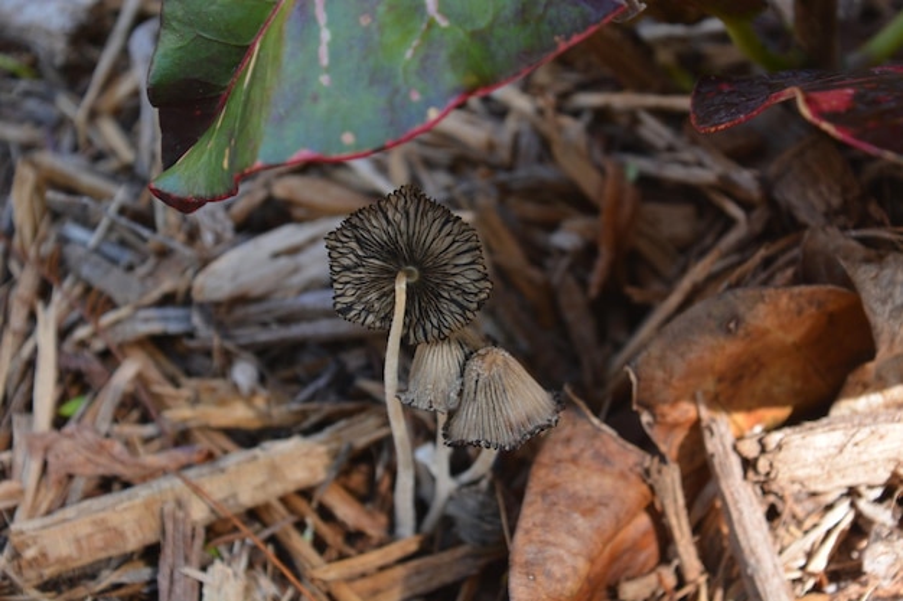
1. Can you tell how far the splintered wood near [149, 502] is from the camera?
268 millimetres or so.
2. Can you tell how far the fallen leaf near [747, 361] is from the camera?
261 millimetres or so.
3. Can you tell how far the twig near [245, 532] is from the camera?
267 millimetres or so.
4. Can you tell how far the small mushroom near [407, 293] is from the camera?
243 millimetres or so.
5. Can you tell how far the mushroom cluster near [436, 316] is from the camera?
239 millimetres or so.
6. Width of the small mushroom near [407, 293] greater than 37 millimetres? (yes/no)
No
